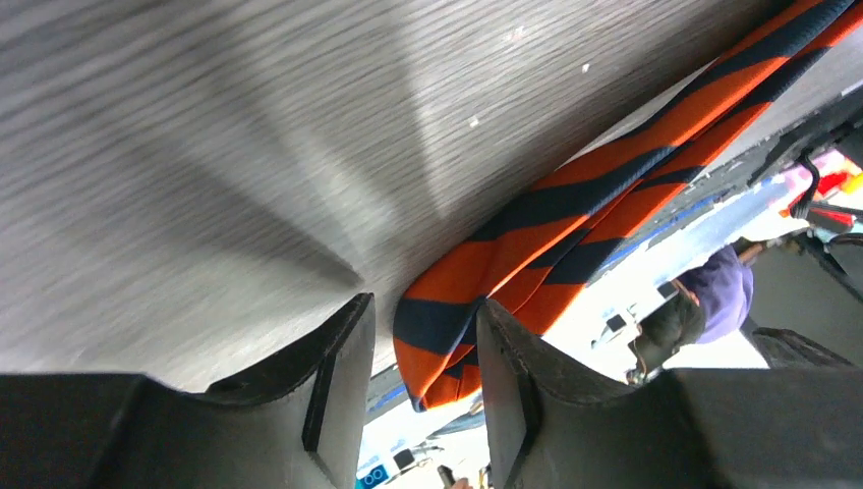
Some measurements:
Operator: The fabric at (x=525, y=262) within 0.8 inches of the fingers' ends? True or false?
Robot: False
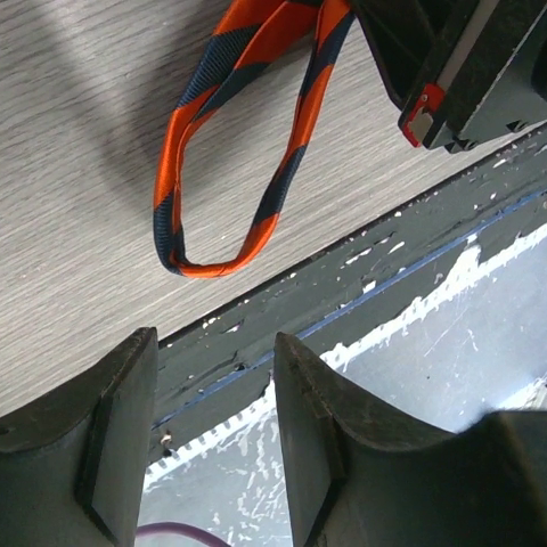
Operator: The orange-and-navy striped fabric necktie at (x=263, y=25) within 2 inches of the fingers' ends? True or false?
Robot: False
